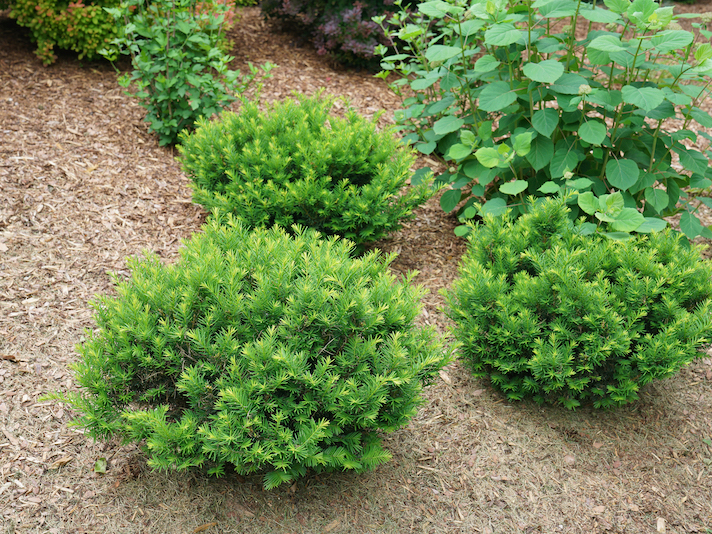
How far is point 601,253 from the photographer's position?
2.65m

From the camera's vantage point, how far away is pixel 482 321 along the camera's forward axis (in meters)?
2.70

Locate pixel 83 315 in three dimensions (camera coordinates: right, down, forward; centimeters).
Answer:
(-144, 26, 310)

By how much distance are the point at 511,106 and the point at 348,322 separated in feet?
6.53

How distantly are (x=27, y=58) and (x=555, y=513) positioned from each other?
5324 mm

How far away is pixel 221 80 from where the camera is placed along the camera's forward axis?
4.46 metres

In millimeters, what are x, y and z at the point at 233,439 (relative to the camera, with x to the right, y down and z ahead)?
(-398, 561, 1904)

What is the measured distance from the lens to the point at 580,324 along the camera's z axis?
253 centimetres

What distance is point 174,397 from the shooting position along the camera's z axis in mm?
2211

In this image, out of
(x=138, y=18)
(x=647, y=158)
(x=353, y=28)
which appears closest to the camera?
(x=647, y=158)

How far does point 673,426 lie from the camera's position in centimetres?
282

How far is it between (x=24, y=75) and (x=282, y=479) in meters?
4.42

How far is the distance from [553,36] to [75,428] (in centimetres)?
311

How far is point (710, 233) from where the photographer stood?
3480 millimetres

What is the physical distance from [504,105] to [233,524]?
2331 mm

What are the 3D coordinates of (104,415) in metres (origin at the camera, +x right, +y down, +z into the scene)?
(-0.91, 0.54, 2.12)

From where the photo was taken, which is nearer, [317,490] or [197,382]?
[197,382]

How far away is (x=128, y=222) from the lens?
3.76 meters

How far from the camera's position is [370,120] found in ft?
16.1

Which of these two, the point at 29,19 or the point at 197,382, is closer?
the point at 197,382

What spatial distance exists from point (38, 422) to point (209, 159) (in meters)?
1.71

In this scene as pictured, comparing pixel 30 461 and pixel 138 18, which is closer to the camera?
pixel 30 461

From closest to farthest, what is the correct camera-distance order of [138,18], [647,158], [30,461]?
[30,461] → [647,158] → [138,18]
